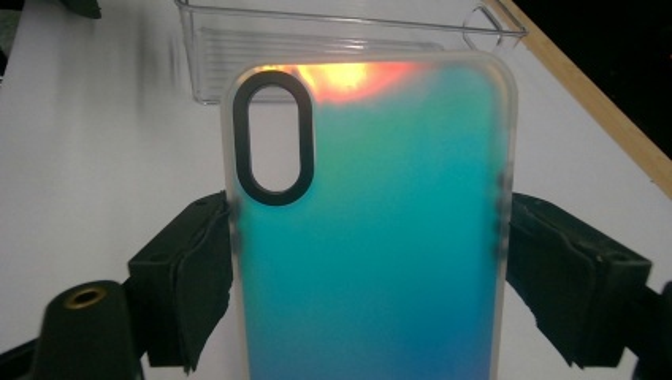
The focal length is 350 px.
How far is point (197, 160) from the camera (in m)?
0.22
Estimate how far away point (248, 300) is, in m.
0.09
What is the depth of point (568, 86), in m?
0.42
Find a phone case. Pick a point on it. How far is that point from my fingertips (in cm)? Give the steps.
Where the fingertips would meet: pixel (362, 210), depth ≈ 11.2 cm
Phone case: pixel (370, 254), depth ≈ 8.5 cm
Forward = object depth − fingertip depth = 8.5 − 11.2 = -2.7 cm
Right of the fingertips ≈ 0.0 cm
Down from the fingertips ≈ 0.9 cm
Total distance = √(forward² + right² + down²) = √((-2.7)² + 0.0² + 0.9²) = 2.8 cm
